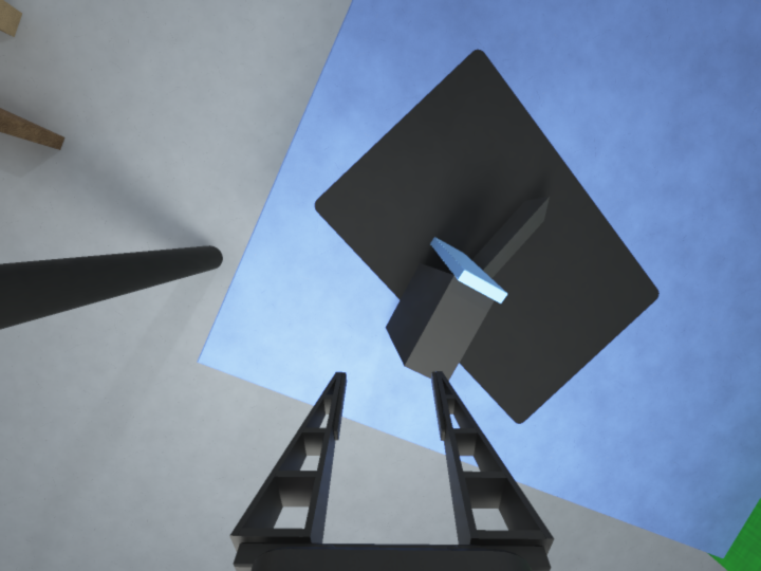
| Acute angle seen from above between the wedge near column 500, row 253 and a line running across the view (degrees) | 48 |
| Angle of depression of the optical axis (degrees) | 79 |
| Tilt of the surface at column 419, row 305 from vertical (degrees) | 0 |
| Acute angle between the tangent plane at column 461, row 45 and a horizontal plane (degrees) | 0 |
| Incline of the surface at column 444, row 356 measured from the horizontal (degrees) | 0 |
